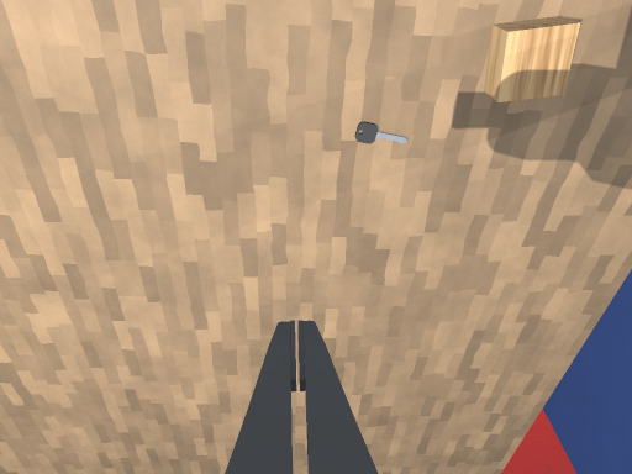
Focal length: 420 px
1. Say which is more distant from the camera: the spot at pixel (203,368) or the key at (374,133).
It's the spot at pixel (203,368).
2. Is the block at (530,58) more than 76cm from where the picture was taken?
no
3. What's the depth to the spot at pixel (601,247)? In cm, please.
46.6cm, roughly.
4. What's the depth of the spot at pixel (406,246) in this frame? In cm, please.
45.5cm or so.
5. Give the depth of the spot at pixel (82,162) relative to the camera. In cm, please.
The spot at pixel (82,162) sits about 38.3cm away.
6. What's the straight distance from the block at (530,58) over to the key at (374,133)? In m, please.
The distance is about 0.131m.
